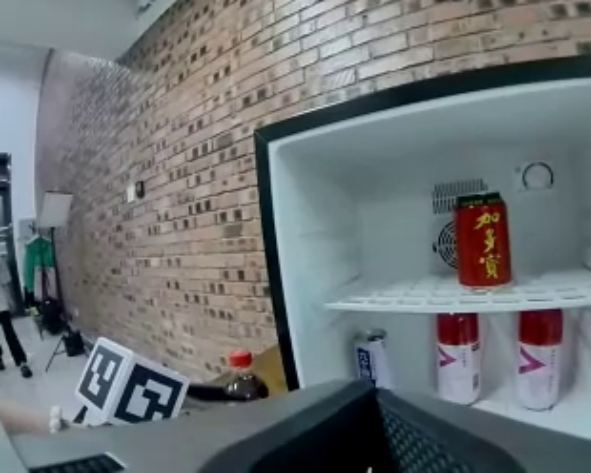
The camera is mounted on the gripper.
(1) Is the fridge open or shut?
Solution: The fridge is open.
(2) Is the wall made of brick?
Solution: Yes, it is brick.
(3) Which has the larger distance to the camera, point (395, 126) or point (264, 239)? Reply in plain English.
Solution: point (264, 239)
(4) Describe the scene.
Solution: An open fridge with drinks on its shelves stands in front of a brick wall. A bottle with a red cap and a block with black-and-white markers are to its left. Part of a person and some stands can be seen in the background at the far left.
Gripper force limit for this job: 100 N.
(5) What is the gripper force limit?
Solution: The gripper force limit is 100 N.
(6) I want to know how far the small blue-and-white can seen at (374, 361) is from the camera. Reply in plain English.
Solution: The camera is 14.7 in from the small blue-and-white can seen at (374, 361).
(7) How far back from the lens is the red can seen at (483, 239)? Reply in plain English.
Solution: Around 10.5 in.
